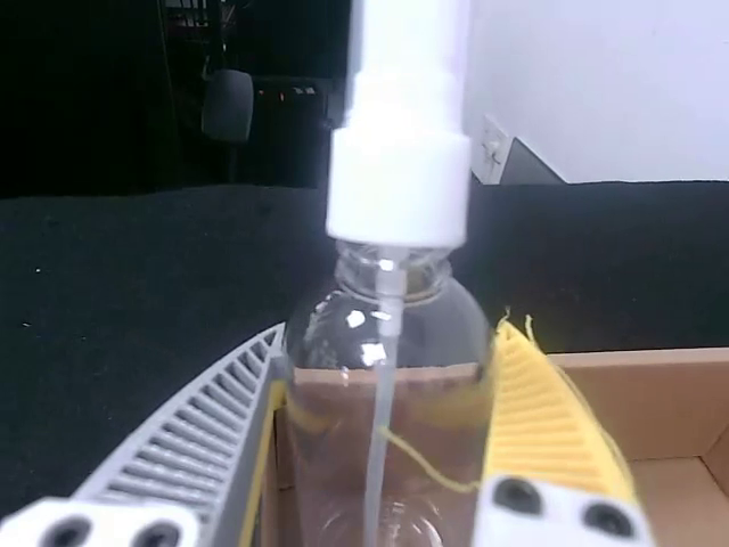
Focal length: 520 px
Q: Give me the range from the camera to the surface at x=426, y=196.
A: About 8.8 cm.
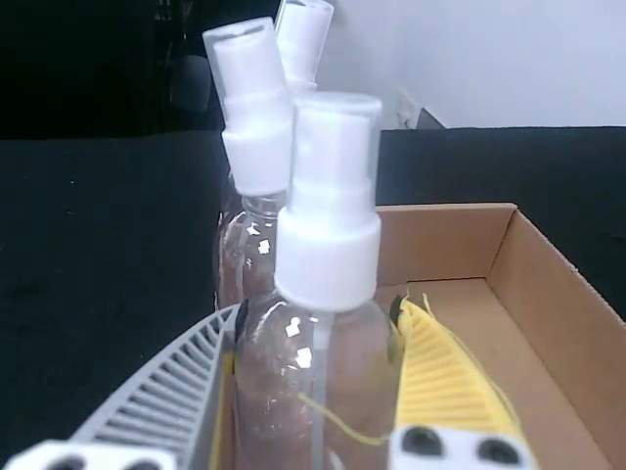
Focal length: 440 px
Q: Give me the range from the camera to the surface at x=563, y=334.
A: About 21.2 cm.
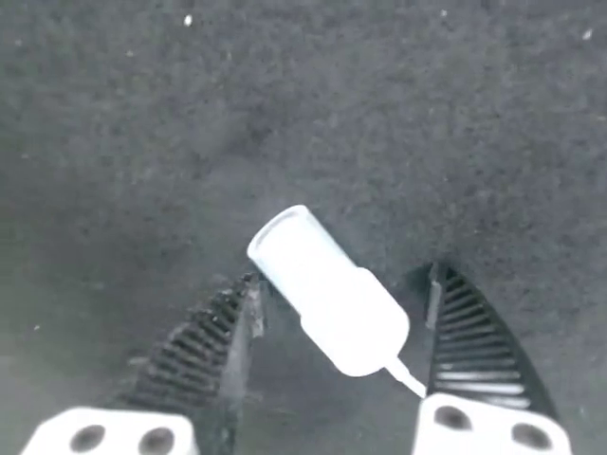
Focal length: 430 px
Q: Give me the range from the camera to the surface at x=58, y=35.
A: About 9.2 cm.
